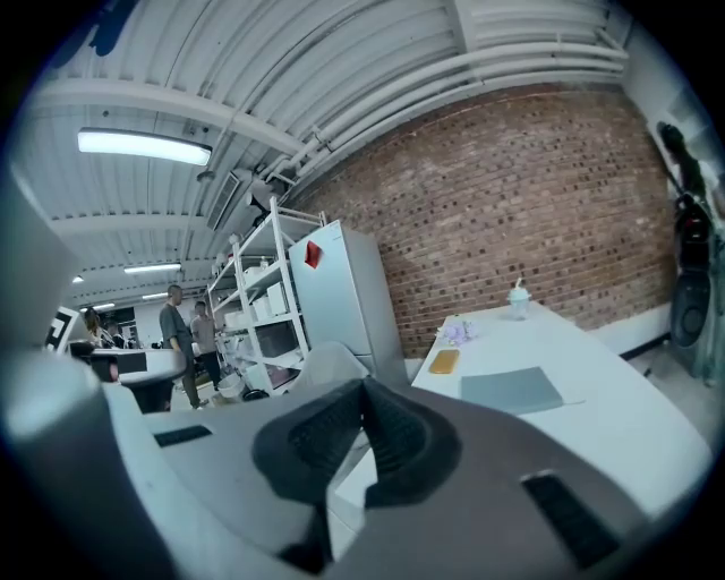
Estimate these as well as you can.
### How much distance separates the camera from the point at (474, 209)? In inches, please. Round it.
44 in

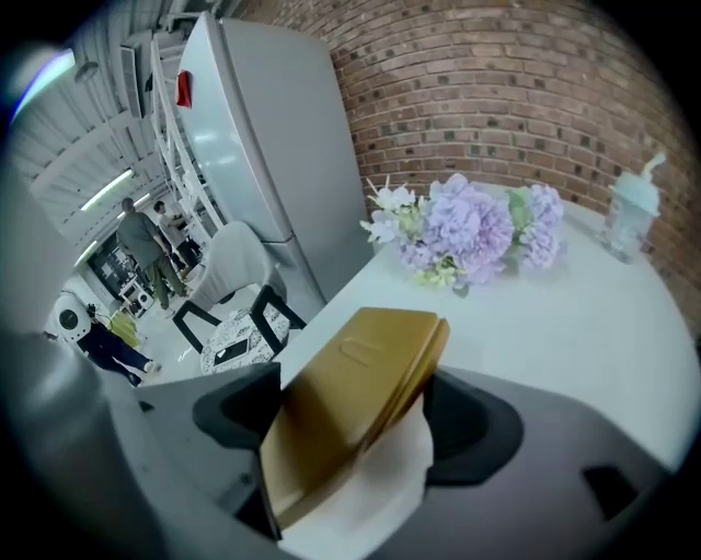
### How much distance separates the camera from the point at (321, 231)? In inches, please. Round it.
26 in

